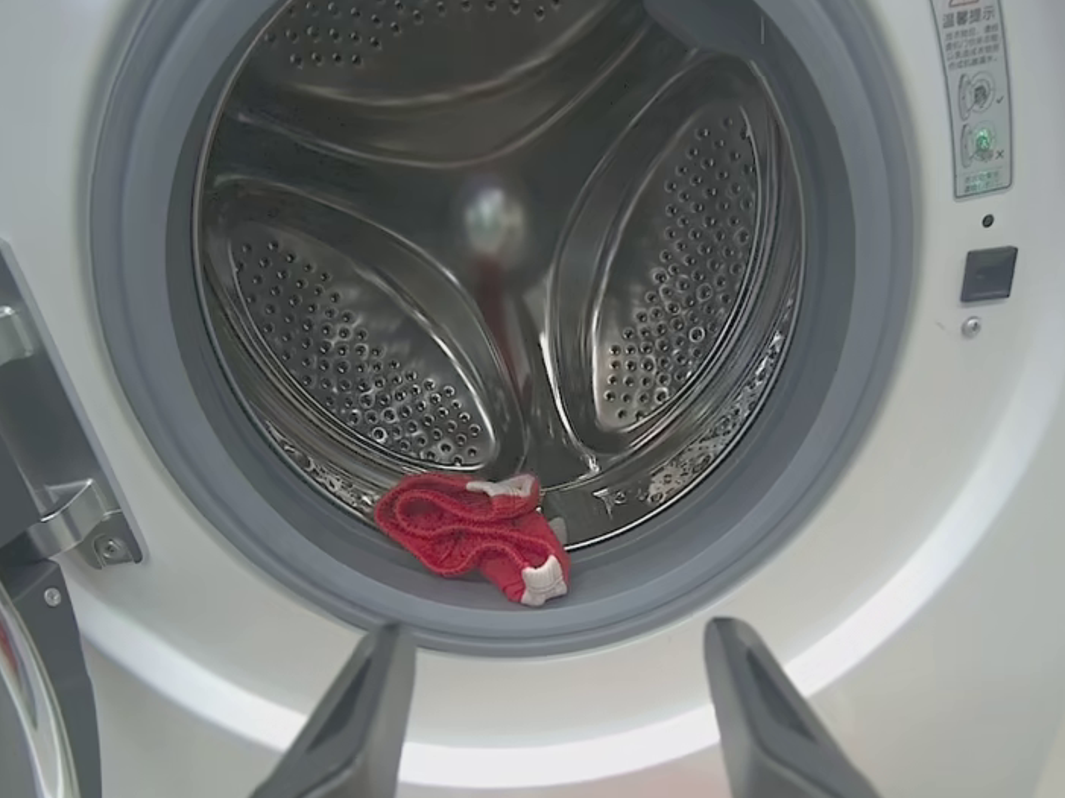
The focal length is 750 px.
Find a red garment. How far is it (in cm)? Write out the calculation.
Location: (468, 523)
Opposite edges: (392, 537), (557, 540)
Span in pixels = √((557 - 392)² + (540 - 537)²) = 165 px
True span ≈ 8.6 cm
Depth = focal length × true span / span in pixels = 750 × 8.6 / 165 = 39.1 cm
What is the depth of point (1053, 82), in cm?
26.0
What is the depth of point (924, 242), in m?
0.290
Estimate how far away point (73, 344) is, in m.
0.280
